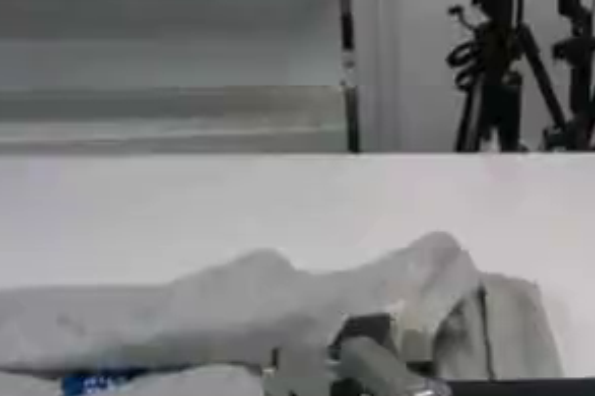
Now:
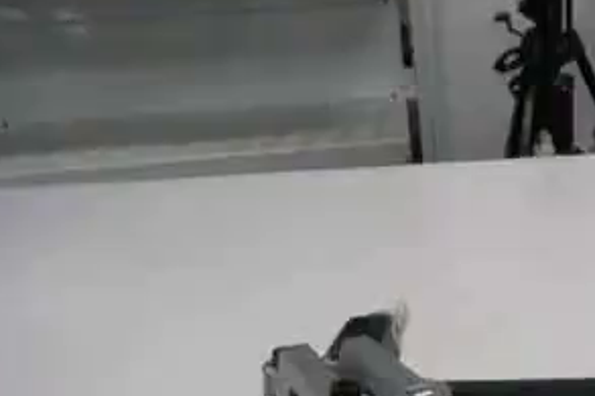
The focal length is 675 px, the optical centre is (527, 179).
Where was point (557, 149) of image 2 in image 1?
[503, 146]
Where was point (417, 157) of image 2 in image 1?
[354, 147]
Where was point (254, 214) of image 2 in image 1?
[159, 197]
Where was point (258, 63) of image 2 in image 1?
[202, 42]
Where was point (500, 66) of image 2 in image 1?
[452, 59]
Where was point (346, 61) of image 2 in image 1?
[294, 46]
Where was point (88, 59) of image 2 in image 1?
[18, 27]
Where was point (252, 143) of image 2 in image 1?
[187, 124]
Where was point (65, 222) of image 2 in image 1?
out of view
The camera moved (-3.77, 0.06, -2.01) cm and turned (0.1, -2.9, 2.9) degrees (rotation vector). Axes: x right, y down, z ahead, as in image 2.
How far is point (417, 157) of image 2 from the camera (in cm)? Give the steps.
Same point in image 1: (354, 147)
Lens distortion: small
With the camera's turn undone = (354, 147) rotated by (-0.1, 2.9, -2.9) degrees = (389, 156)
Shift in x = 389 − 417 = -28 px
Pixels from centre = 389 − 527 = -138 px
Depth = (focal length × move right − pixels from centre × move ahead) / shift = (675 × (-3.77) − (-138) × (-2.01)) / (-28) = (-2544.75 − 277.38) / (-28) = -2822.13 / (-28) = 100.8 cm
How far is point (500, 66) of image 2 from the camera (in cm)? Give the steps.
Same point in image 1: (452, 59)
Lens distortion: small
With the camera's turn undone = (452, 59) rotated by (-0.1, 2.9, -2.9) degrees = (481, 64)
Shift in x = 481 − 500 = -19 px
Pixels from centre = 481 − 527 = -46 px
Depth = (focal length × move right − pixels from centre × move ahead) / shift = (675 × (-3.77) − (-46) × (-2.01)) / (-19) = (-2544.75 − 92.46) / (-19) = -2637.21 / (-19) = 138.8 cm
